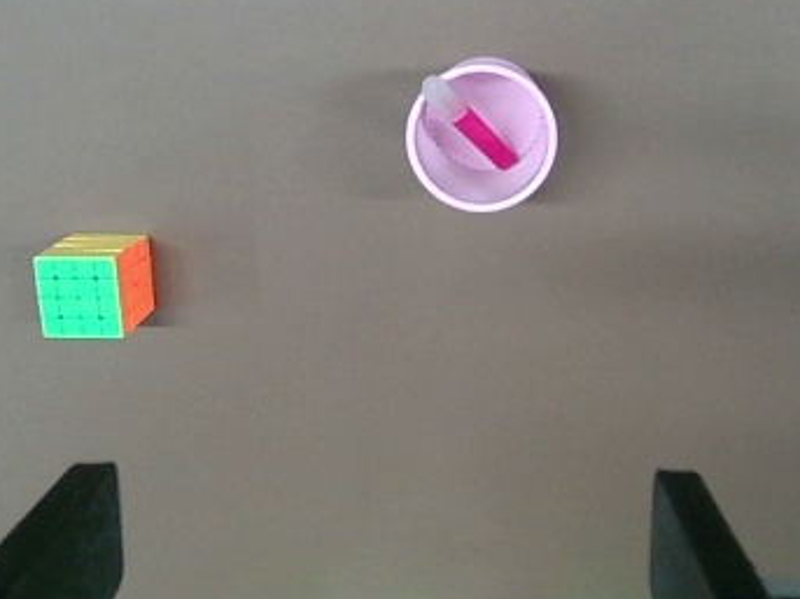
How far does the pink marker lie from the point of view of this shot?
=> Around 0.532 m
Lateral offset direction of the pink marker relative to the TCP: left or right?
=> Right
